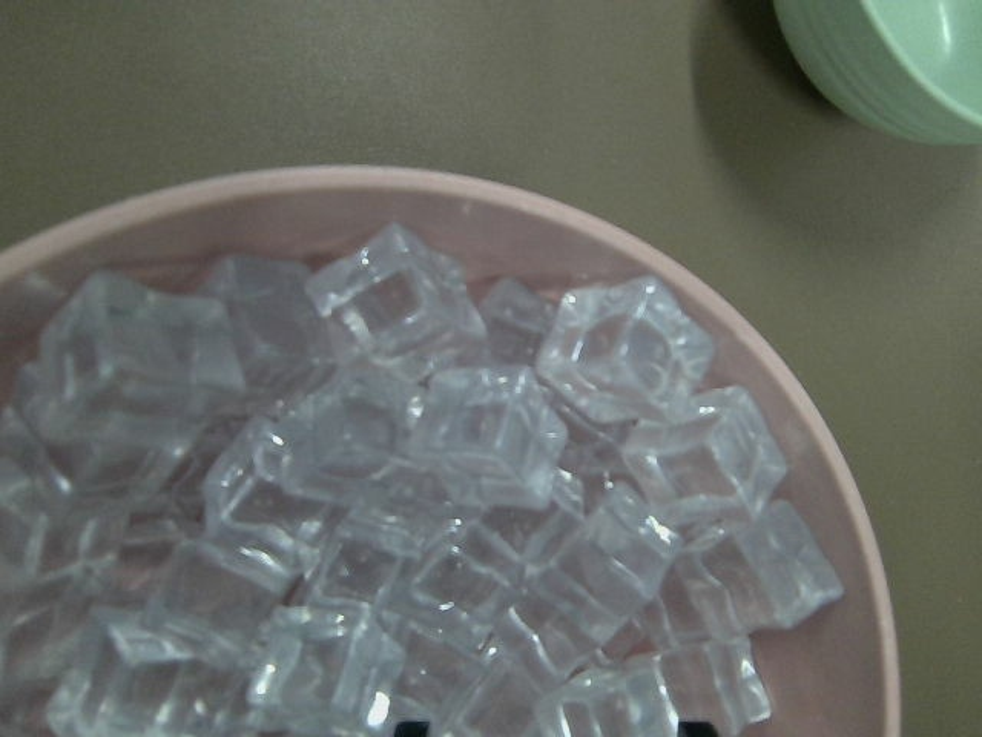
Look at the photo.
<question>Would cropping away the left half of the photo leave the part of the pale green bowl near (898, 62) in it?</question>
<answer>yes</answer>
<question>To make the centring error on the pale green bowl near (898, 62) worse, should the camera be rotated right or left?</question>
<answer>left</answer>
